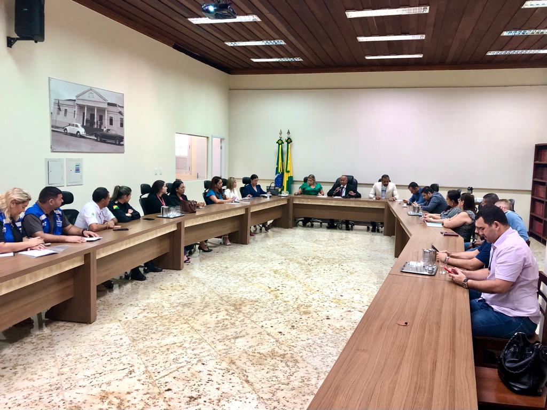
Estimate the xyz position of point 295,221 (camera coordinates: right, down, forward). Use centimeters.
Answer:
(48, 36, 941)

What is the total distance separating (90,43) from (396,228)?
520 centimetres

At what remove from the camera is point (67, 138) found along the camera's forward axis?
572cm

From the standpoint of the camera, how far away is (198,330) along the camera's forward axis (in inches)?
140

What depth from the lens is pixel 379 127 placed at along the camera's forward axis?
10023 millimetres

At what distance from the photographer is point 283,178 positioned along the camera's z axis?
34.5 feet

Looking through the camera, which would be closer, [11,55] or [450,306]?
[450,306]

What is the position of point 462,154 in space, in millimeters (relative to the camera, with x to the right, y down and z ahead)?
(4161, -1124, 9594)

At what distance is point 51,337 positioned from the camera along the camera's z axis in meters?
3.35

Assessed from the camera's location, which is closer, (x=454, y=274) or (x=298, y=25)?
(x=454, y=274)

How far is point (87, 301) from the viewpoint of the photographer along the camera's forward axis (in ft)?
11.8

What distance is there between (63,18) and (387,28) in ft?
15.1

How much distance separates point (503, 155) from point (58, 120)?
28.2 ft

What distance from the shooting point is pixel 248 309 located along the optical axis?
159 inches

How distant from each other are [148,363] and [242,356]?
2.12 feet

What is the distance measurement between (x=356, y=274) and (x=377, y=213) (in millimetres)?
3458

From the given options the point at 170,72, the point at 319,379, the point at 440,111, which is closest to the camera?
the point at 319,379

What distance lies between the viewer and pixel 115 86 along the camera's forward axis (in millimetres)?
6656

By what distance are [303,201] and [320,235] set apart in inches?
39.5

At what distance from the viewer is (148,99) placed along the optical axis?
7.55 m

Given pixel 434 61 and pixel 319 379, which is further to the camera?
pixel 434 61

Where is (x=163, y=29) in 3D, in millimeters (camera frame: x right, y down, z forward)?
(-1835, -2919, 7242)

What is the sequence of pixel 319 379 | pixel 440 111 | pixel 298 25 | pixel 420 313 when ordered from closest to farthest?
1. pixel 420 313
2. pixel 319 379
3. pixel 298 25
4. pixel 440 111
